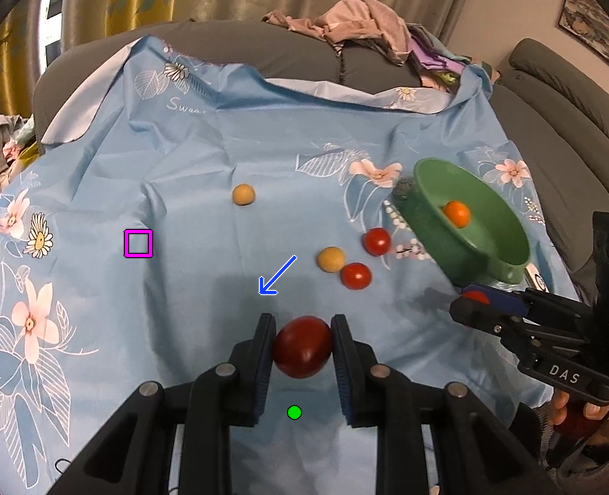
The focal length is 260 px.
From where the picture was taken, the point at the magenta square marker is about 19.8 cm away.
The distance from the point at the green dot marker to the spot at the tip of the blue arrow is 10.9 cm.
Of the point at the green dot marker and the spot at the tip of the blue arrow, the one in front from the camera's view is the point at the green dot marker.
